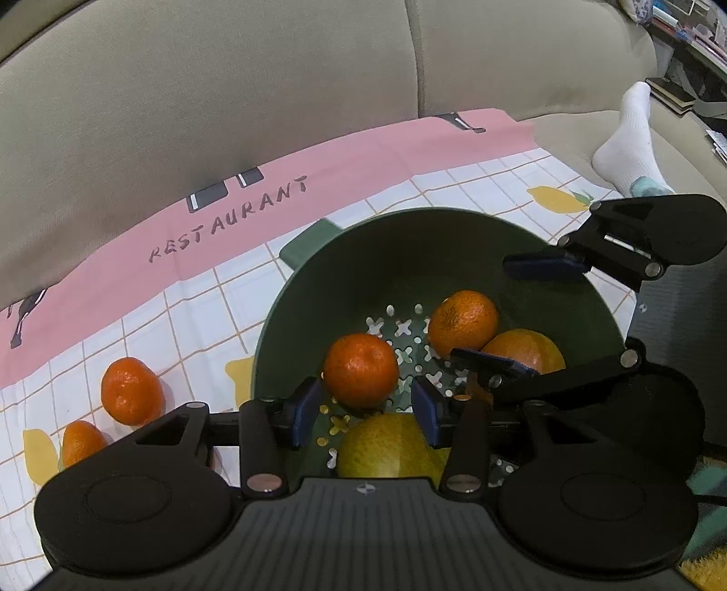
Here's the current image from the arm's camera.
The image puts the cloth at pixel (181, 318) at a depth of 9.3 inches.
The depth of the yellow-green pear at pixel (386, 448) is 5.6 inches.
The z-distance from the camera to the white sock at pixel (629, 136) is 12.9 inches.
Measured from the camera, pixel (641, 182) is 10.4 inches away.
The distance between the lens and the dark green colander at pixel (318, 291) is 6.8 inches.
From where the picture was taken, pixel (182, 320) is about 9.2 inches away.
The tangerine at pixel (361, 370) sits 6.0 inches from the camera.
